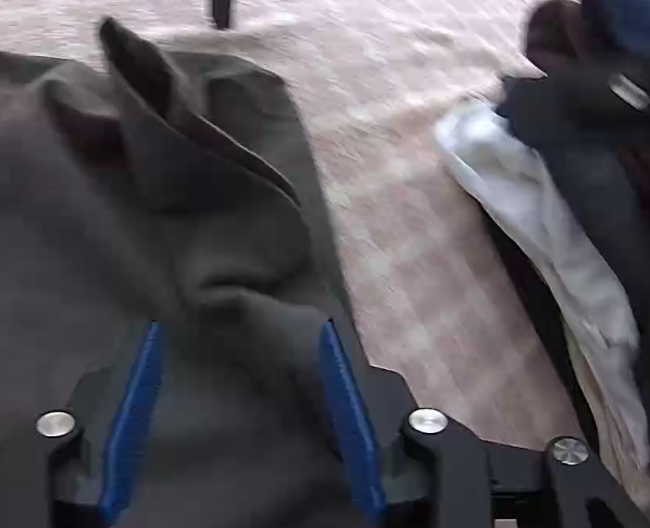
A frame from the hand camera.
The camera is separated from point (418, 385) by 22.3 centimeters.
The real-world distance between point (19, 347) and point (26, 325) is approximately 0.9 centimeters.
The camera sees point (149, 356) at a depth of 9.8 centimeters.
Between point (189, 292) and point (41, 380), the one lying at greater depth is point (189, 292).
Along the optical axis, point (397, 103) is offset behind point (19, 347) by 15.7 centimeters.
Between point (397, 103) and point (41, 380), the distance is 25.6 centimeters.
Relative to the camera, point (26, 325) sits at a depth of 14.6 centimeters.
